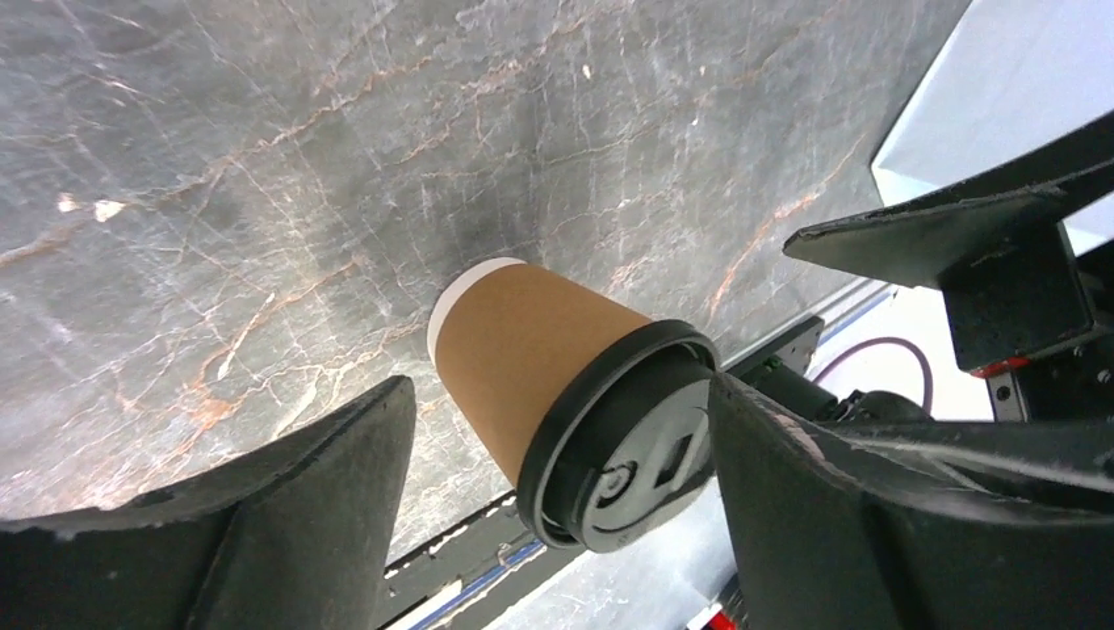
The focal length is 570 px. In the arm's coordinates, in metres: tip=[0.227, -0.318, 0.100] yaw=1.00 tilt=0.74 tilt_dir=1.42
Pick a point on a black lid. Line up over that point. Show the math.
Black lid: pixel (616, 465)
Where the gripper would land: (398, 259)
Gap right in the picture ≈ 0.013 m
Gap up in the picture ≈ -0.030 m
Picture right, in the arm's axes = (cos(yaw), sin(yaw)) = (cos(1.00), sin(1.00)) = (0.540, 0.841)
Picture up, in the arm's axes = (-sin(yaw), cos(yaw)) = (-0.841, 0.540)
Move = gap right × picture right + gap up × picture up = 0.013 × (0.540, 0.841) + (-0.030) × (-0.841, 0.540) = (0.032, -0.005) m
Target = tip + move = (0.227, -0.318) + (0.032, -0.005) = (0.259, -0.323) m
Distance to move = √(0.032² + (-0.005)²) = 0.032 m
Lined up before the move (within 0.02 m)? 0.032 ≥ 0.02, so no
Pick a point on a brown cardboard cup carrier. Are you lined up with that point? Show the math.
Brown cardboard cup carrier: pixel (574, 377)
Where the gripper would land: (398, 259)
Gap right in the picture ≈ 0.014 m
Gap up in the picture ≈ -0.011 m
Picture right, in the arm's axes = (cos(yaw), sin(yaw)) = (cos(1.00), sin(1.00)) = (0.540, 0.841)
Picture up, in the arm's axes = (-sin(yaw), cos(yaw)) = (-0.841, 0.540)
Move = gap right × picture right + gap up × picture up = 0.014 × (0.540, 0.841) + (-0.011) × (-0.841, 0.540) = (0.017, 0.006) m
Target = tip + move = (0.227, -0.318) + (0.017, 0.006) = (0.244, -0.312) m
Distance to move = √(0.017² + 0.006²) = 0.018 m
Lined up (within 0.02 m)? 0.018 < 0.02, so yes
